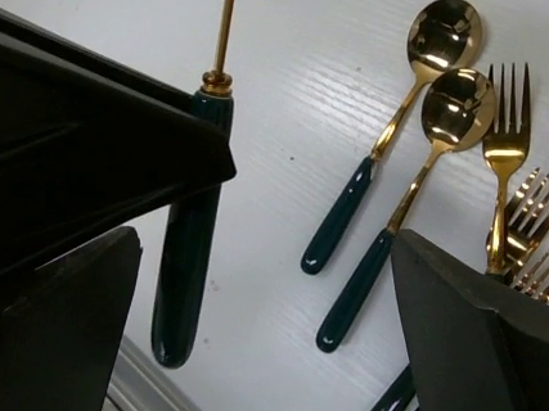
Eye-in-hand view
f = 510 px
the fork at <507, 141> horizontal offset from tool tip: 126 millimeters to the right
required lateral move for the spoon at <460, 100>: Right
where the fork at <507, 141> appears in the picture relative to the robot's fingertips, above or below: Above
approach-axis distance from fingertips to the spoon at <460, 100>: 124 millimeters
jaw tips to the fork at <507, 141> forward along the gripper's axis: 109 millimeters
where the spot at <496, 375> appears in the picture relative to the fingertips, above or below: Below
